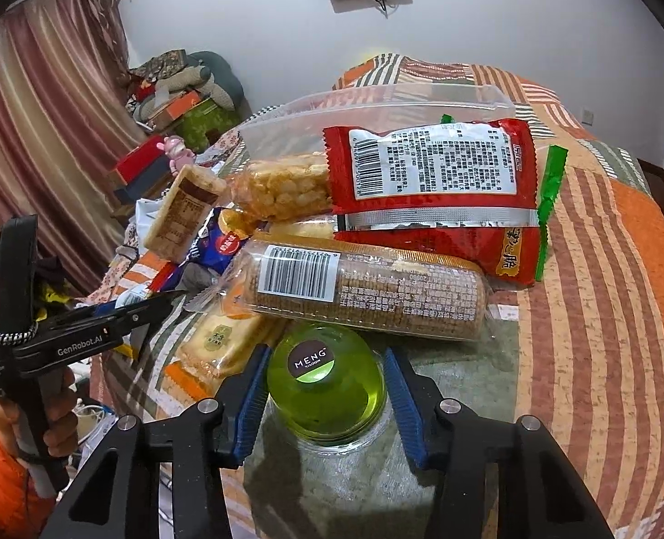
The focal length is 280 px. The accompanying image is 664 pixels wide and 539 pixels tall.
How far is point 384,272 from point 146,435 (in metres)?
0.103

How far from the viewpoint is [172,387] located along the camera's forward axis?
0.146m

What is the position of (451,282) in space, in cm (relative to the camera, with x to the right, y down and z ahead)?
(4.8, 0.5, 10.7)

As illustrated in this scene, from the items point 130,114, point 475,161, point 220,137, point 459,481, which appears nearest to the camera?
point 459,481

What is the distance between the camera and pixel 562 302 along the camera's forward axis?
0.117 metres

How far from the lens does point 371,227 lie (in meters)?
0.140

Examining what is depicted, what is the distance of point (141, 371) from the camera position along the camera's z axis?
166mm

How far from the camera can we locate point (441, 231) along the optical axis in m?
0.126

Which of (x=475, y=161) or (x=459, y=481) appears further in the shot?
(x=475, y=161)

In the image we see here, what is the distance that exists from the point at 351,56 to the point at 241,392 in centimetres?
167.6

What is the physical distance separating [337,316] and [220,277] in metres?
0.106

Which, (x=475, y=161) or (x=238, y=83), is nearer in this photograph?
(x=475, y=161)

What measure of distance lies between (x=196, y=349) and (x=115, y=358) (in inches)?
5.79

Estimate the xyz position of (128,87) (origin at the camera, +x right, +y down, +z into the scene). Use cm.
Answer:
(-145.8, -135.7, 131.3)

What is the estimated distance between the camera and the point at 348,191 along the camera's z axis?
0.478 ft

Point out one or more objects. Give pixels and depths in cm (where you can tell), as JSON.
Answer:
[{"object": "clear plastic bin", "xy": [380, 105]}, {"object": "green jelly cup", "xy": [326, 383], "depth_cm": 9.2}]

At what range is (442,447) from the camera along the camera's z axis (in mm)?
60

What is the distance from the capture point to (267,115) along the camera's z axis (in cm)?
28.3
